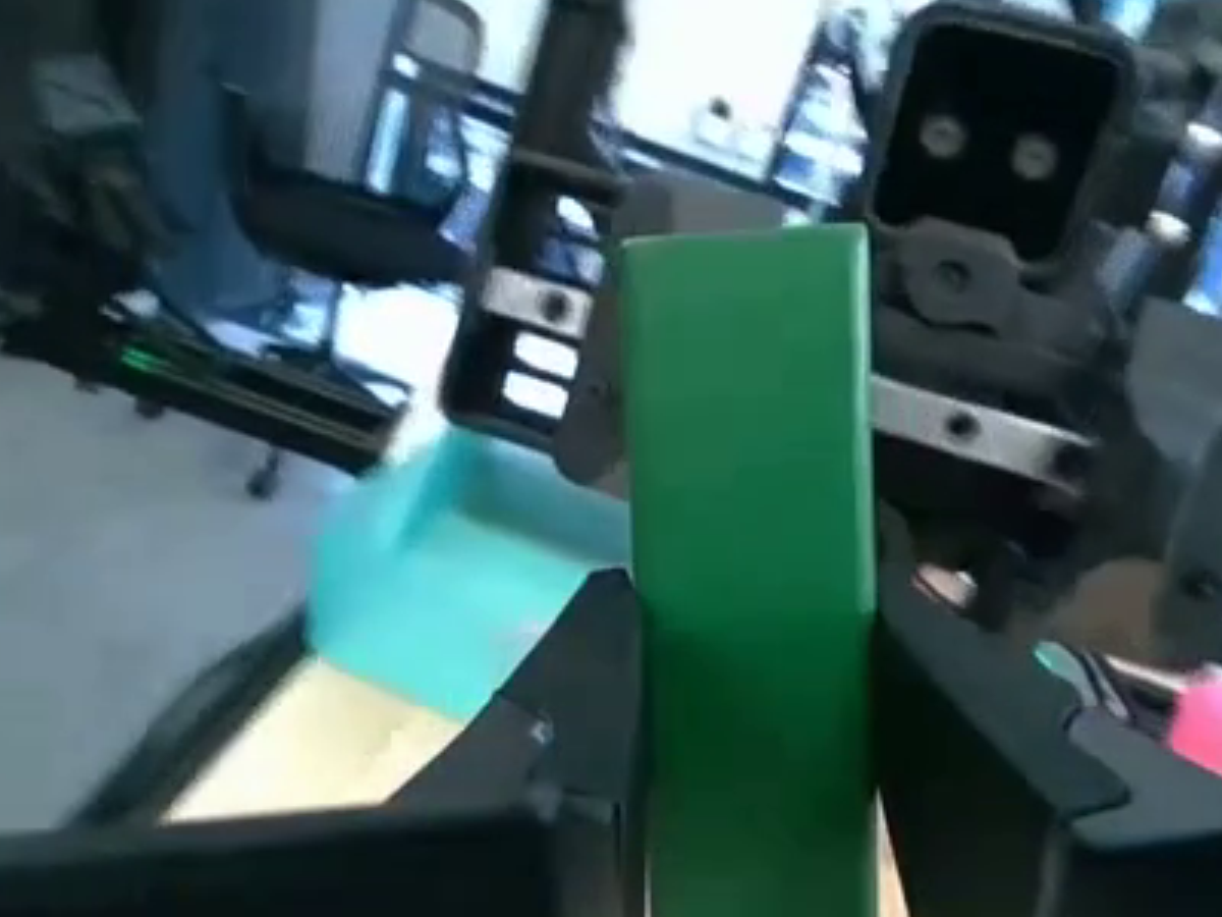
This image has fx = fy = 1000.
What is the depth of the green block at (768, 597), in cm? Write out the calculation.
Actual size ≈ 2.2 cm
Edge pixels: (643, 602), (875, 594)
Size in pixels = √((875 - 643)² + (602 - 594)²) = 232 px
Distance from the camera = focal length × actual size / size in pixels = 1000 × 2.2 / 232 = 9.5 cm
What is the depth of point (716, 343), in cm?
9.5
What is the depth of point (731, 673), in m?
0.10
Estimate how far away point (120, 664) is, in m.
1.56
